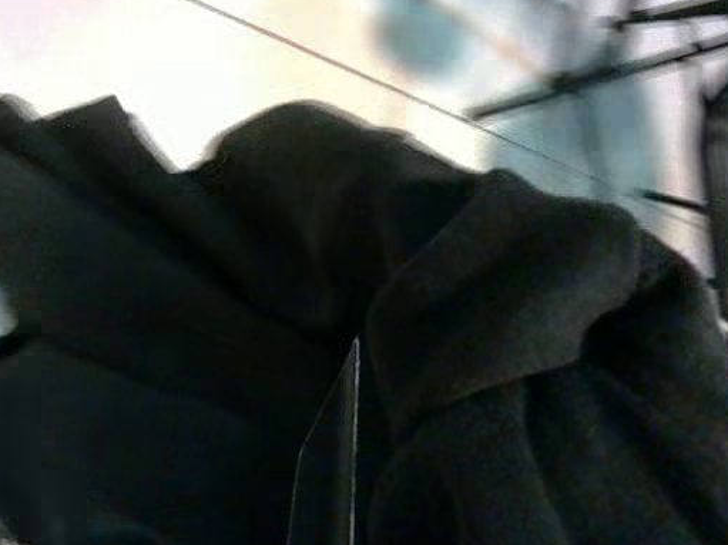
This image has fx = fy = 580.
From the viewpoint of this photo, the spot at pixel (523, 288) is 7.0 cm away.
From the viewpoint of this photo, the spot at pixel (435, 88) is 89.8 cm away.
The spot at pixel (577, 426) has a depth from the camera of 6.8 cm.
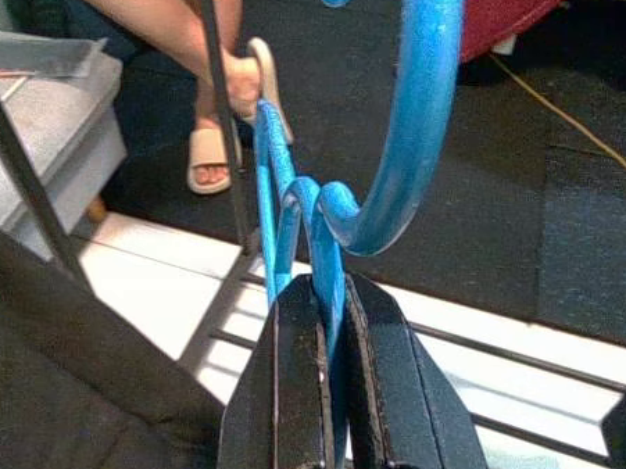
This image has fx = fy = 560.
From the viewpoint of this photo, the spot at pixel (118, 240) is 103.4 cm away.
From the viewpoint of this photo, the spot at pixel (580, 131) is 120.0 cm away.
The spot at pixel (560, 143) has a depth from the camera of 117.8 cm.
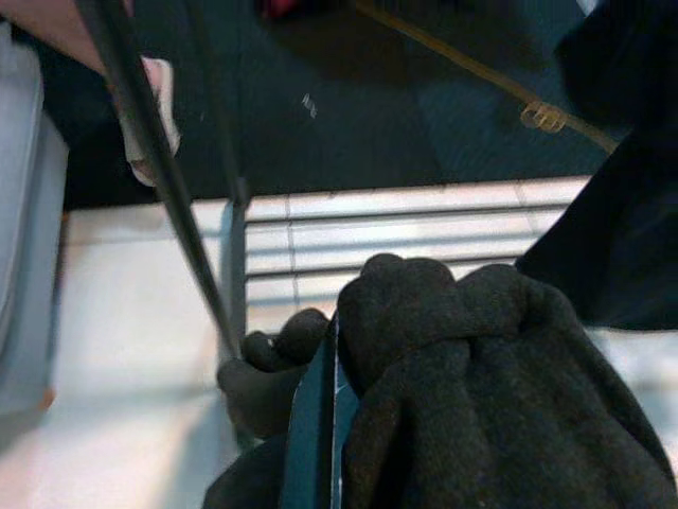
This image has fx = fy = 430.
From the viewpoint of this photo, the spot at pixel (47, 285) is 60.5 cm away.
From the viewpoint of this photo, the spot at pixel (57, 489) is 63.0 cm away.
The spot at pixel (260, 213) has a depth from the camera of 89.9 cm.
